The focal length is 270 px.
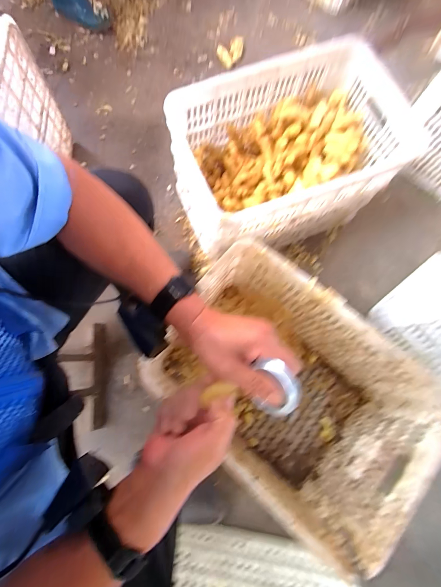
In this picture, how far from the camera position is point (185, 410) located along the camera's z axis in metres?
0.279

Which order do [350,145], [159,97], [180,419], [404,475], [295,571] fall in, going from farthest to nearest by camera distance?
[159,97]
[350,145]
[295,571]
[404,475]
[180,419]

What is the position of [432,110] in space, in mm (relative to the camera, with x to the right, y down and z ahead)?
(562, -486, 818)

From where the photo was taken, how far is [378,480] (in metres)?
0.524

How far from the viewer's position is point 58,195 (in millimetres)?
261

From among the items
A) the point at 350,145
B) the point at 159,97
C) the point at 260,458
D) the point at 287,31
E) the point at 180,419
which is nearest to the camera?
the point at 180,419

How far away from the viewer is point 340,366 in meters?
0.736

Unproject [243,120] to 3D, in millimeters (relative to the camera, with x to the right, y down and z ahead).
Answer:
(56, -482, 805)

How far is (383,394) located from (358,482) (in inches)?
8.48

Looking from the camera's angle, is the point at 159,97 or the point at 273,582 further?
the point at 159,97

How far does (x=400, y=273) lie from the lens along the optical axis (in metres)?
0.884

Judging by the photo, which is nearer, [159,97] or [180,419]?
[180,419]

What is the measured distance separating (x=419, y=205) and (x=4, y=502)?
116.7 centimetres

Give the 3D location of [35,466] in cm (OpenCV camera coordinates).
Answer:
(-22.9, 21.4, 30.1)

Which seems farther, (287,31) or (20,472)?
(287,31)

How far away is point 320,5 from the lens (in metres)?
1.194

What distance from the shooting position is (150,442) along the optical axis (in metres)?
0.274

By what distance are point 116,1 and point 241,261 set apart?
1.272m

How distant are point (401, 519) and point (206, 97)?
0.931m

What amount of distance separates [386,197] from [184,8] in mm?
1092

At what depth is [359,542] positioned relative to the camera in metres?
0.460

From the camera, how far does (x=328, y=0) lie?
1169mm

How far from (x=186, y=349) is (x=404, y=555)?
729 millimetres
